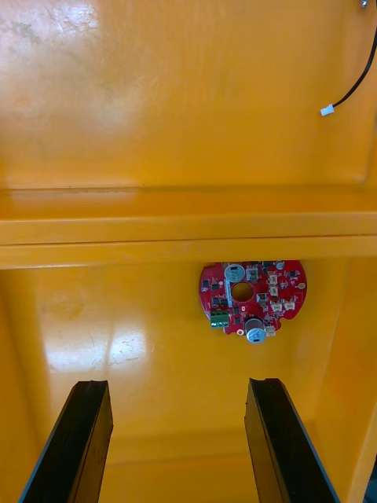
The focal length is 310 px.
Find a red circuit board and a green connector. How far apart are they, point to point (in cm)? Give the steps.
Red circuit board: at (272, 294), depth ≈ 25.6 cm
Green connector: at (216, 318), depth ≈ 26.7 cm
Difference across the image ≈ 5.1 cm
Depth difference = 26.7 - 25.6 = 1.1 cm
Total distance = sqrt(difference across the image^2 + depth difference^2) = sqrt(5.1^2 + 1.1^2) = 5.2 cm
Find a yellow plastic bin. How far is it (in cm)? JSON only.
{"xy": [119, 158], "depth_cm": 22.5}
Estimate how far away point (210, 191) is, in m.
0.235
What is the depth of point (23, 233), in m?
0.176
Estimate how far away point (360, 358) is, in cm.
26.5
